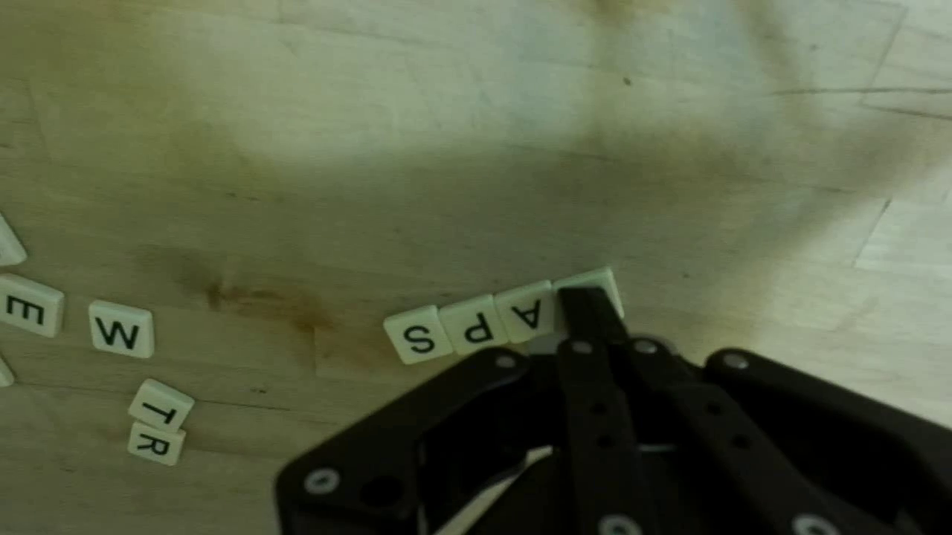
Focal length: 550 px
Input: What's the pale tile-like block at pixel <120, 324>'s width in cm? Number only.
Output: 2.0
